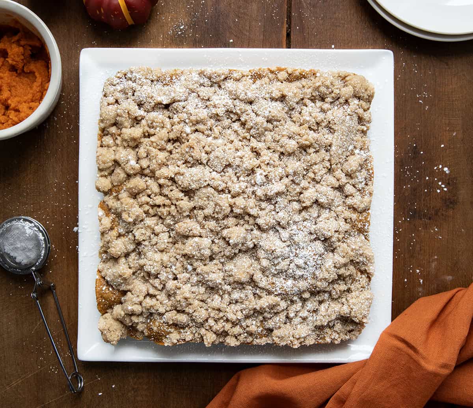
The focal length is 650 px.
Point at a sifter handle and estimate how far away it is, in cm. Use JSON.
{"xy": [36, 298], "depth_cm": 54.8}
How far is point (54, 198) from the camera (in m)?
0.560
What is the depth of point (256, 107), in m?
0.505
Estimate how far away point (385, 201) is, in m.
0.543
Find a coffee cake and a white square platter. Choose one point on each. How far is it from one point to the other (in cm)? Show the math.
Coffee cake: at (233, 205), depth ~ 49.8 cm
White square platter: at (235, 60), depth ~ 54.3 cm
Offset in the image plane ~ 12.2 cm
Depth offset = 54.3 - 49.8 = 4.5 cm
Straight-line distance = sqrt(offset in the image plane**2 + depth offset**2) = sqrt(12.2**2 + 4.5**2) = 13.0 cm
